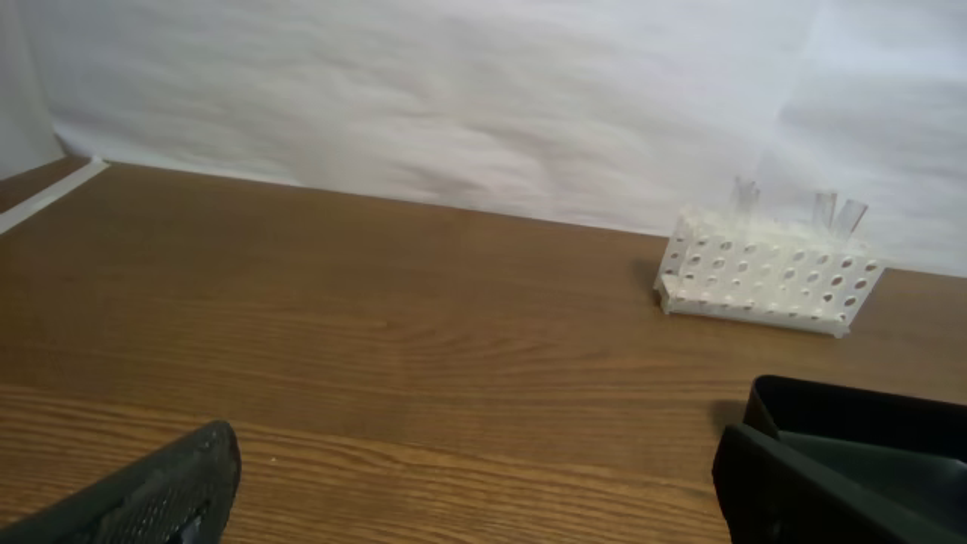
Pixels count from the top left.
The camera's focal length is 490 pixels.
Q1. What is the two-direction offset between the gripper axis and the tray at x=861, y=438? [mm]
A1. right: 268 mm; down: 189 mm

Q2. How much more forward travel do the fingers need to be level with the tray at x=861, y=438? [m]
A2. 0.206 m

